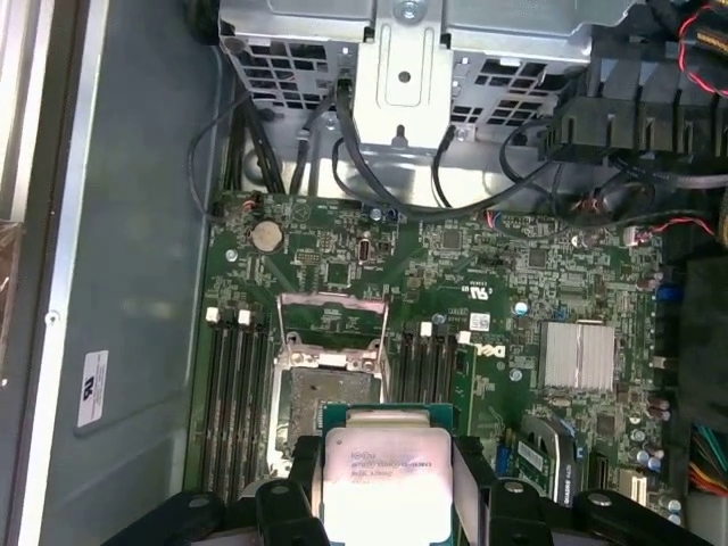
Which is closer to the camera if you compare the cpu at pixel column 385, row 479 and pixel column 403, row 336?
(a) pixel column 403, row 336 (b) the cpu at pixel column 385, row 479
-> (b) the cpu at pixel column 385, row 479
